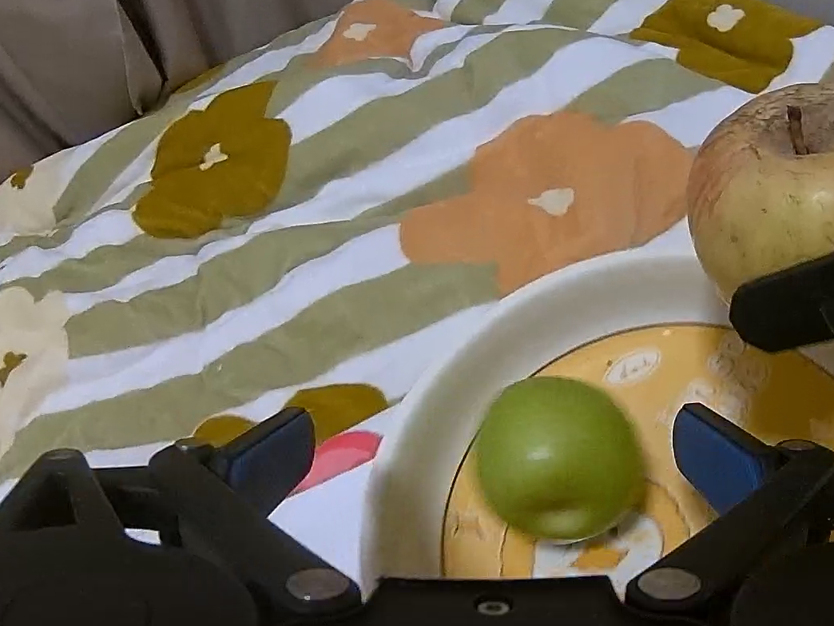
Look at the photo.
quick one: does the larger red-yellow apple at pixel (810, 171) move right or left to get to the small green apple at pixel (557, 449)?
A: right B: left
B
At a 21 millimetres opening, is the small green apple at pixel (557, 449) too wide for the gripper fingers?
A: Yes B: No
A
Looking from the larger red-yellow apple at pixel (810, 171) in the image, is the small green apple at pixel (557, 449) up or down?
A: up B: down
B
